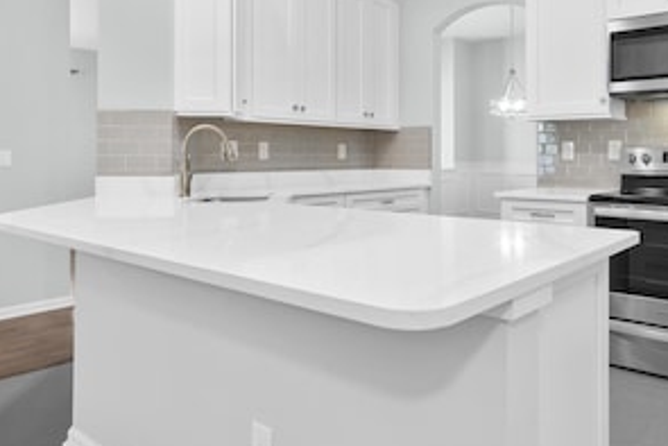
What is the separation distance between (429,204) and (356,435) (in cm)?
425

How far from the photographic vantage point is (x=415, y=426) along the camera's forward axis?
3.92 feet

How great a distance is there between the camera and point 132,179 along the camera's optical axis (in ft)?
10.4

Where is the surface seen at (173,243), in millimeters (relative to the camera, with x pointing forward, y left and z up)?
(1467, 375, -36)

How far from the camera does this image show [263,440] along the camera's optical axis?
60.4 inches

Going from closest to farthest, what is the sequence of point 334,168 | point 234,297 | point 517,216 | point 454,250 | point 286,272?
point 286,272, point 454,250, point 234,297, point 517,216, point 334,168

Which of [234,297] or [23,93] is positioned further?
[23,93]

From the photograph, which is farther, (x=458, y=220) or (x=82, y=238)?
(x=458, y=220)

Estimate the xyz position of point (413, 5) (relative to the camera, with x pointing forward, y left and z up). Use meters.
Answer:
(5.30, -0.77, 2.09)

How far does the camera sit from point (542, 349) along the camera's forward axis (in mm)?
1268

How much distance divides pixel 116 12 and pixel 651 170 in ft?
10.2

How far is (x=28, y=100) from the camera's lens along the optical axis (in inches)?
168

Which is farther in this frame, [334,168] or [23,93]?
[334,168]

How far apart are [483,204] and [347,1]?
395 cm

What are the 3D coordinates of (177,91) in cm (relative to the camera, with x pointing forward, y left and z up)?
(329, 85, 75)

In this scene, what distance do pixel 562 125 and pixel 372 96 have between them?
178 centimetres

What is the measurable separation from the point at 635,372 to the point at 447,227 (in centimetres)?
193

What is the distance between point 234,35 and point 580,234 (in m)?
2.45

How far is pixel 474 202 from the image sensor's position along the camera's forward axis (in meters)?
7.77

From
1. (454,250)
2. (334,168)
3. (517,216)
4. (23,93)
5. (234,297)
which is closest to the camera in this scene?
(454,250)

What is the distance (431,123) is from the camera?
5.27 metres

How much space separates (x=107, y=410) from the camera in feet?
7.24

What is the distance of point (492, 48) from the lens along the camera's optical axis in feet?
27.9
